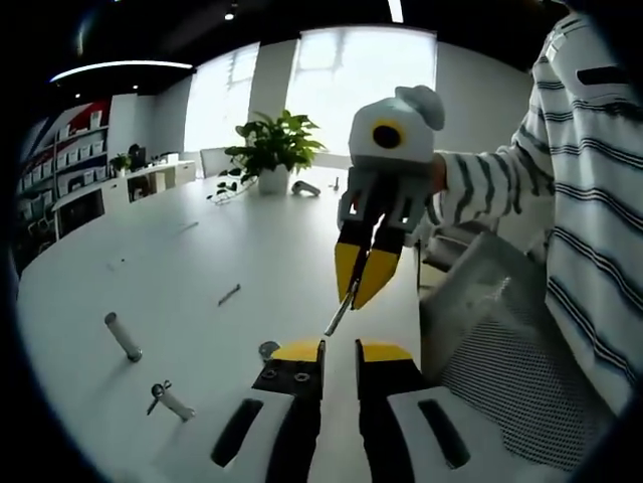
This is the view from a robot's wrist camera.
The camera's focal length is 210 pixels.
how far apart the surface at x=243, y=202 and the surface at x=472, y=246
Measure in cm.
=> 70.9
Find the distance between the surface at x=487, y=201 and the camera. Measure in cm.
=> 24.8
Can you tell me whether the surface at x=472, y=246 or the surface at x=382, y=162 is closer to the camera?
=> surface at x=382, y=162
how far is it the surface at x=225, y=218 to the surface at x=382, y=162
Measure in cm.
=> 52.2
Is the distance from the camera to the surface at x=199, y=321 greater than the distance to the surface at x=280, y=217?
=> No.
In three-dimensional space, how far apart are the surface at x=487, y=201 and the surface at x=280, y=217 in cm?
=> 52.2
The surface at x=243, y=202 vs the surface at x=225, y=218: how much deeper into the scene is the first in cm?
=> 15.5
